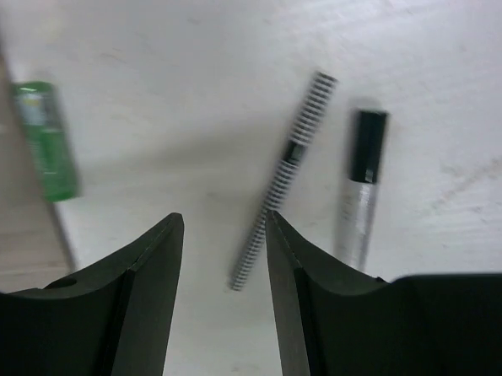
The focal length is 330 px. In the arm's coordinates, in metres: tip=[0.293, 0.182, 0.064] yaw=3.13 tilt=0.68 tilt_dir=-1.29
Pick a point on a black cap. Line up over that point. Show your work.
Black cap: pixel (369, 147)
Where the gripper would land: (242, 195)
Offset right in the picture ≈ 0.064 m
Offset up in the picture ≈ 0.030 m
Picture right, in the arm's axes = (cos(yaw), sin(yaw)) = (cos(3.13), sin(3.13)) = (-1.000, 0.012)
Picture up, in the arm's axes = (-sin(yaw), cos(yaw)) = (-0.012, -1.000)
Move = offset right · picture right + offset up · picture up = 0.064 · (-1.000, 0.012) + 0.030 · (-0.012, -1.000) = (-0.064, -0.029) m
Goal = tip + move = (0.293, 0.182) + (-0.064, -0.029) = (0.229, 0.153) m
Distance to move = √((-0.064)² + (-0.029)²) = 0.070 m
Lined up before the move (within 0.02 m)? 0.070 ≥ 0.02, so no
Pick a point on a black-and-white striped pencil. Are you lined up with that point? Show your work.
Black-and-white striped pencil: pixel (288, 177)
Where the gripper would land: (242, 195)
Offset right in the picture ≈ 0.026 m
Offset up in the picture ≈ 0.011 m
Picture right, in the arm's axes = (cos(yaw), sin(yaw)) = (cos(3.13), sin(3.13)) = (-1.000, 0.012)
Picture up, in the arm's axes = (-sin(yaw), cos(yaw)) = (-0.012, -1.000)
Move = offset right · picture right + offset up · picture up = 0.026 · (-1.000, 0.012) + 0.011 · (-0.012, -1.000) = (-0.026, -0.011) m
Goal = tip + move = (0.293, 0.182) + (-0.026, -0.011) = (0.267, 0.171) m
Distance to move = √((-0.026)² + (-0.011)²) = 0.028 m
Lined up (within 0.02 m)? 0.028 ≥ 0.02, so no
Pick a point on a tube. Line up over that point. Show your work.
Tube: pixel (44, 140)
Where the gripper would land: (242, 195)
Offset right in the picture ≈ -0.107 m
Offset up in the picture ≈ 0.032 m
Picture right, in the arm's axes = (cos(yaw), sin(yaw)) = (cos(3.13), sin(3.13)) = (-1.000, 0.012)
Picture up, in the arm's axes = (-sin(yaw), cos(yaw)) = (-0.012, -1.000)
Move = offset right · picture right + offset up · picture up = -0.107 · (-1.000, 0.012) + 0.032 · (-0.012, -1.000) = (0.107, -0.033) m
Goal = tip + move = (0.293, 0.182) + (0.107, -0.033) = (0.400, 0.149) m
Distance to move = √(0.107² + (-0.033)²) = 0.112 m
Lined up before the move (within 0.02 m)? 0.112 ≥ 0.02, so no
